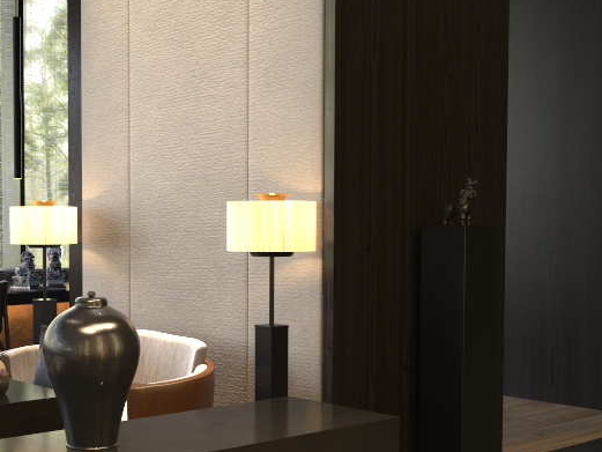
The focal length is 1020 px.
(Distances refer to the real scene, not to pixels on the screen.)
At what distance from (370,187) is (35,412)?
1748 mm

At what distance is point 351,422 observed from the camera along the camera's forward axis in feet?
12.0

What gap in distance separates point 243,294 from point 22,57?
17.3 feet

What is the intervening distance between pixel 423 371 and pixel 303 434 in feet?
4.69

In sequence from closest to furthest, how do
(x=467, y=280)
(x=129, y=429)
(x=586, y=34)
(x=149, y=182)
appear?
1. (x=129, y=429)
2. (x=467, y=280)
3. (x=149, y=182)
4. (x=586, y=34)

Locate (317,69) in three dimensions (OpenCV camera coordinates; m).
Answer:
(0.07, -0.68, 4.53)

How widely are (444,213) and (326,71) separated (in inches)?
37.7

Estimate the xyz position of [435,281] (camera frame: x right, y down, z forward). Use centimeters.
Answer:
(60, 25, 471)

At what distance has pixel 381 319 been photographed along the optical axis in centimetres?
465

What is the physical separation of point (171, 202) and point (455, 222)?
1.43m

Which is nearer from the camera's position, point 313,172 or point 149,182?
point 313,172

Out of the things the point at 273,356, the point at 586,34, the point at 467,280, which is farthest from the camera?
the point at 586,34

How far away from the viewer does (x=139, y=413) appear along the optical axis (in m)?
4.18

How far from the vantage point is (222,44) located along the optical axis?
4.98 meters

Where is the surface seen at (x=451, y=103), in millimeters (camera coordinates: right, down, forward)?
(703, -576, 4992)

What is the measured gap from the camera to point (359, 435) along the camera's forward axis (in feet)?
11.9

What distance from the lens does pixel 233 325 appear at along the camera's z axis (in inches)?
194

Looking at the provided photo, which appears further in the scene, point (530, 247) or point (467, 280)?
point (530, 247)

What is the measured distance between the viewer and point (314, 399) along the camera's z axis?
4540mm

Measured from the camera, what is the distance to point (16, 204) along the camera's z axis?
9274 mm

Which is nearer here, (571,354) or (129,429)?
(129,429)

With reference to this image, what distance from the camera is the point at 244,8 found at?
4.87m

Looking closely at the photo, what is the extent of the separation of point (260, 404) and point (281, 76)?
5.06 feet
